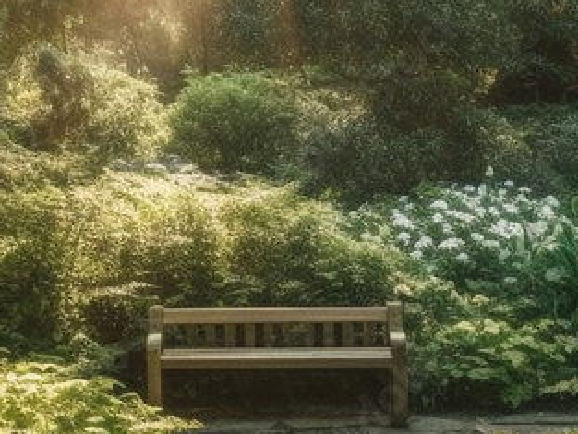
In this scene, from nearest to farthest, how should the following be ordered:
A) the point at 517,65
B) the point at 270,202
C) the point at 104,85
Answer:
the point at 270,202 → the point at 517,65 → the point at 104,85

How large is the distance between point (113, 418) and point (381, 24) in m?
9.22

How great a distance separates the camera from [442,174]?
44.1ft

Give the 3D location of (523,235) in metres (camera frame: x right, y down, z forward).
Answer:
(2.14, 0.19, 10.18)

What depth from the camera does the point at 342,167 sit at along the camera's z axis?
1337 cm

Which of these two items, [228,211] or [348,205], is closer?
[228,211]

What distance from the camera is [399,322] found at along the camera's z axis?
764 cm

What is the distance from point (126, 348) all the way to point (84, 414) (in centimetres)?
220

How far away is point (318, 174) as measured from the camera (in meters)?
13.4

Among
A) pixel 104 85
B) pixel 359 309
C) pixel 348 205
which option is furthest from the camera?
pixel 104 85

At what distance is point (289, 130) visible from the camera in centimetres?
1527

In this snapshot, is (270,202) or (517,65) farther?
(517,65)

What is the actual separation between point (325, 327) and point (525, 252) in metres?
2.79

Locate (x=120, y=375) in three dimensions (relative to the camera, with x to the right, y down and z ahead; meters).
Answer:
(-1.21, 1.15, 7.76)

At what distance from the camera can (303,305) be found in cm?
837

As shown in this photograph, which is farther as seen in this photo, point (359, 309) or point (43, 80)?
point (43, 80)

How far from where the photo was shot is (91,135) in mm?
17380

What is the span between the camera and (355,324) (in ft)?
27.5

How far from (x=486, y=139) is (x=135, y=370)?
719cm

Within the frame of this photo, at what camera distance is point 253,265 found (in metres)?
8.78

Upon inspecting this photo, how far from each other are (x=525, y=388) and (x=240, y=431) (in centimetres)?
212

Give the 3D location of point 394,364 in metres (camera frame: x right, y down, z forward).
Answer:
(0.71, 1.00, 7.38)

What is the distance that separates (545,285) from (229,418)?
3.31 meters
